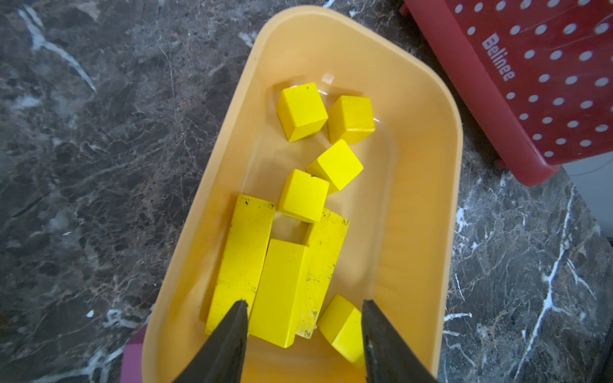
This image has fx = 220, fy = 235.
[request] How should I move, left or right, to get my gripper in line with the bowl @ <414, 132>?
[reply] Right.
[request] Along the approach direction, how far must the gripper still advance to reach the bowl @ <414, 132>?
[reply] Approx. 14.1 cm.
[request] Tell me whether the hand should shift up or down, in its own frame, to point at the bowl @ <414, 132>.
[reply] Up.
